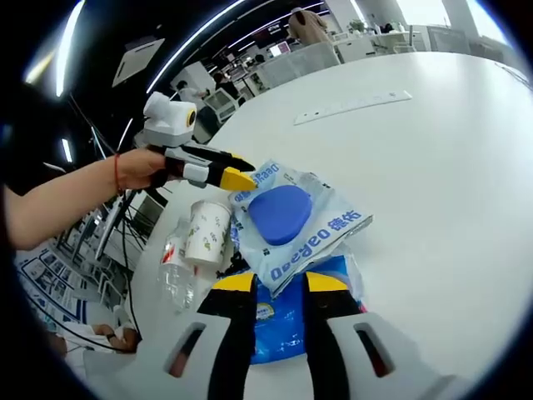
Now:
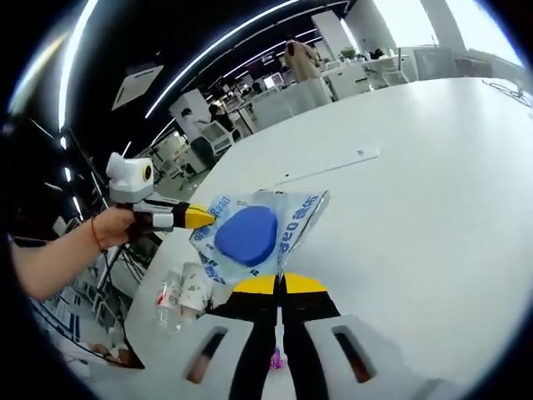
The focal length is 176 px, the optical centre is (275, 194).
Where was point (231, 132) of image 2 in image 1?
[236, 100]
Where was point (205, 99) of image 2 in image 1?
[208, 71]
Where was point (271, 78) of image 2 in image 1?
[277, 47]
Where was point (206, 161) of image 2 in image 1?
[210, 130]
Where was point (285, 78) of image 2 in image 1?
[291, 48]
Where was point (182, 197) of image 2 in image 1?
hidden
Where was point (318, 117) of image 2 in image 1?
[337, 72]
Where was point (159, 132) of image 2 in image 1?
hidden
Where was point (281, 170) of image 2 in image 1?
[308, 110]
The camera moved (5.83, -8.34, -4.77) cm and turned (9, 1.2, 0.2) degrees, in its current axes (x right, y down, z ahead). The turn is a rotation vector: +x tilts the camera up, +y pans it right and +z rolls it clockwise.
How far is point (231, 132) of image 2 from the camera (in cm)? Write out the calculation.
Match in image 1: (236, 100)
Lens distortion: too large to triangulate
Estimated depth ≈ 272.6 cm
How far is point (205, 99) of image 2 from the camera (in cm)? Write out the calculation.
Match in image 1: (208, 71)
Lens distortion: too large to triangulate
Estimated depth ≈ 516.7 cm
